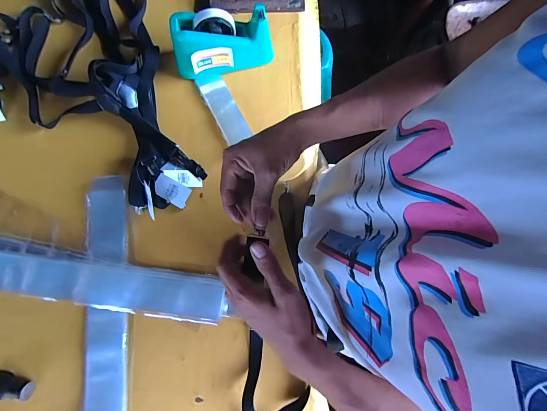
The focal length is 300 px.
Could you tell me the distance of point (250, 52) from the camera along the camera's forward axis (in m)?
0.613

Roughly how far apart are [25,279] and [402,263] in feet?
2.102

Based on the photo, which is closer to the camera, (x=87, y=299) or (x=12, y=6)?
(x=87, y=299)

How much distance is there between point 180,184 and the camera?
1.861ft

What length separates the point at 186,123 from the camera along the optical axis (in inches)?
24.84

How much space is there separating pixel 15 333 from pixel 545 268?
28.87 inches

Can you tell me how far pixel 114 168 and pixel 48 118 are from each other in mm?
210

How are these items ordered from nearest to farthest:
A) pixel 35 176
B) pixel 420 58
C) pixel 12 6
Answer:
pixel 420 58 → pixel 35 176 → pixel 12 6

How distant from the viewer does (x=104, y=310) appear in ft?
1.784

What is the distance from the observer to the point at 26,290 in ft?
1.777

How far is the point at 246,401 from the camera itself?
0.522 metres

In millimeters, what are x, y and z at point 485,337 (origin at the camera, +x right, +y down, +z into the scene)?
(118, 73, 178)

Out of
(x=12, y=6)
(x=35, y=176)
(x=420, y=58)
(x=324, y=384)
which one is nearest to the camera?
(x=324, y=384)

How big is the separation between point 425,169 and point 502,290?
93 millimetres

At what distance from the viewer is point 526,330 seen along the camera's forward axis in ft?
0.533

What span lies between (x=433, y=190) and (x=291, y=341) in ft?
0.693

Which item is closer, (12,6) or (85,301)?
(85,301)

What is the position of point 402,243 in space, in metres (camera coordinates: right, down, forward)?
(0.104, 0.030, 0.253)

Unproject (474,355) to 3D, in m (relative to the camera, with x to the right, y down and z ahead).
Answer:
(0.113, 0.084, 0.180)

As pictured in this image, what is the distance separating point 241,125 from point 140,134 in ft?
0.677

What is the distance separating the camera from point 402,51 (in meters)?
1.321

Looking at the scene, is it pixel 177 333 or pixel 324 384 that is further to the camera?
pixel 177 333

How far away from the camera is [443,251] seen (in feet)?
0.695
